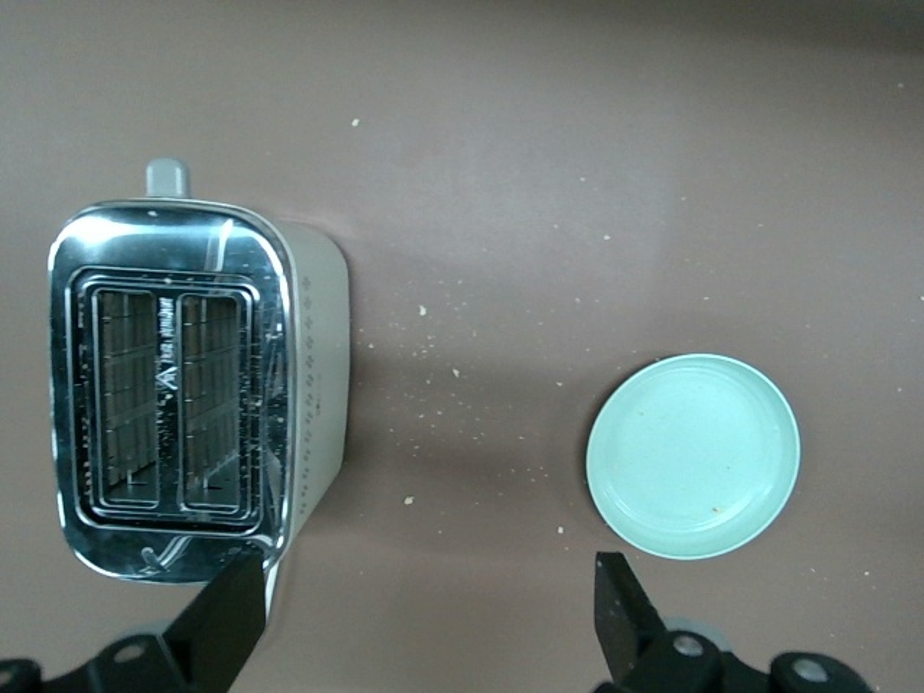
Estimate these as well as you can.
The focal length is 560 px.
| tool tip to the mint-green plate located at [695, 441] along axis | 36.3 cm. |
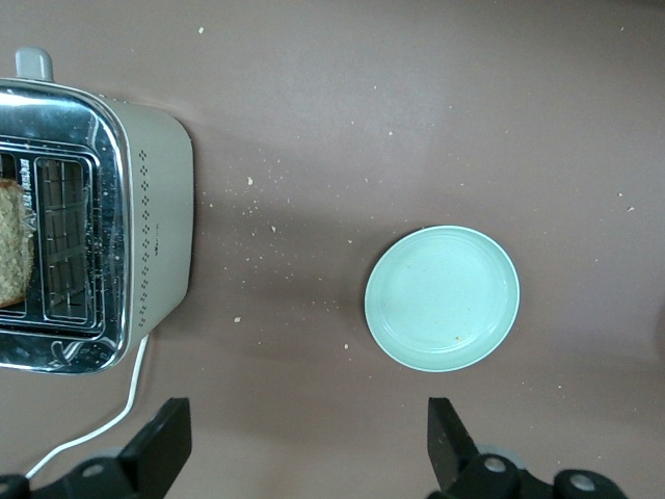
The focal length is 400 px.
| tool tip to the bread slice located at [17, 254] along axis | 17.4 cm. |
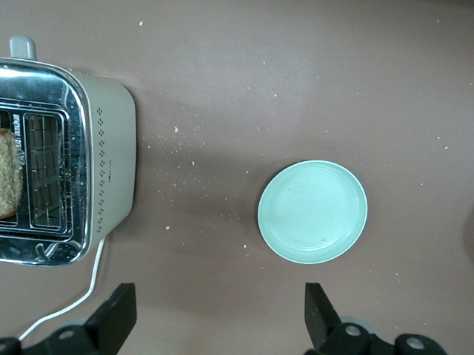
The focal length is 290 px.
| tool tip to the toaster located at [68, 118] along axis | 16.3 cm. |
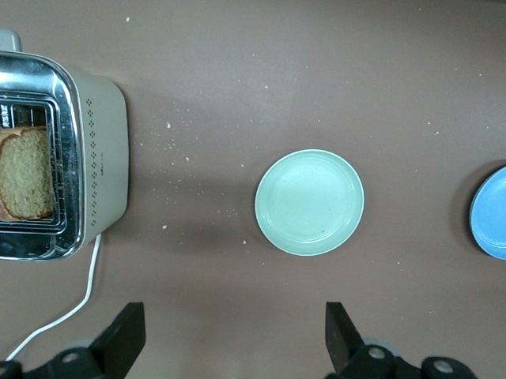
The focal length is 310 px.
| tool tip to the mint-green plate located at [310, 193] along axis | 40.2 cm. |
